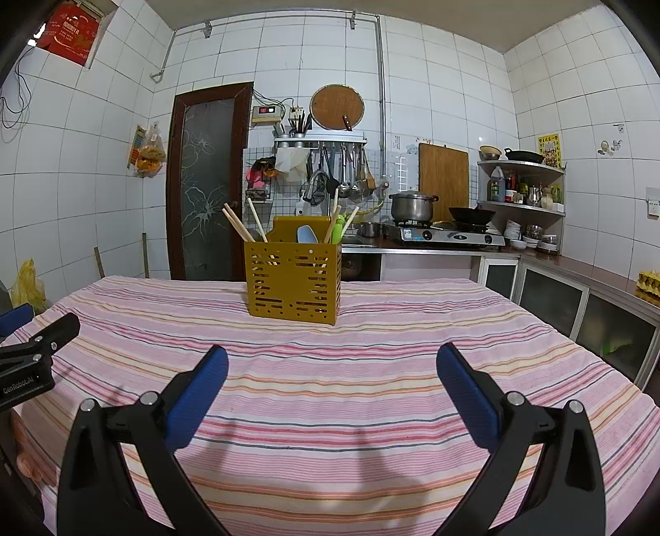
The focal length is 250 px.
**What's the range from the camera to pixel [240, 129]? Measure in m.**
1.49 meters

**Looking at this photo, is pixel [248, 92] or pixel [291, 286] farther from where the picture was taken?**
Pixel [248, 92]

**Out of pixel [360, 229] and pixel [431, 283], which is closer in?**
Pixel [431, 283]

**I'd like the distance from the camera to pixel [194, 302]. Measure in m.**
0.45 meters

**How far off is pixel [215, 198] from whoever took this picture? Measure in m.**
1.61 meters

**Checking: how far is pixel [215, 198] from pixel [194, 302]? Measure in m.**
1.41 meters

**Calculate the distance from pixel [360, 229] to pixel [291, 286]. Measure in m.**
1.30 meters

